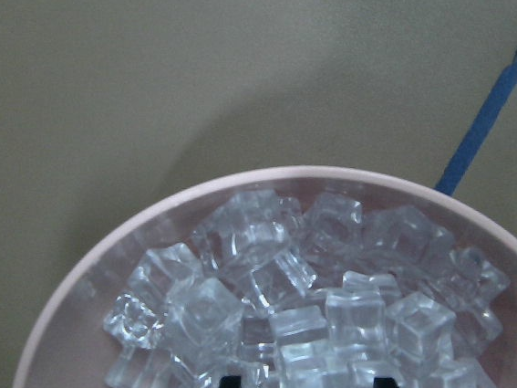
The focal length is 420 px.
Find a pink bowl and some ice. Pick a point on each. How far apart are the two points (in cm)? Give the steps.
Pink bowl: pixel (67, 353), depth ≈ 16.0 cm
Ice: pixel (297, 326), depth ≈ 17.0 cm
Difference across the image ≈ 8.8 cm
Depth difference = 17.0 − 16.0 = 1.0 cm
Straight-line distance = √(difference across the image² + depth difference²) = √(8.8² + 1.0²) = 8.9 cm
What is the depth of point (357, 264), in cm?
17.9
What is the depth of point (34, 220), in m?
0.235
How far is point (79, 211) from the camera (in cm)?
23.4
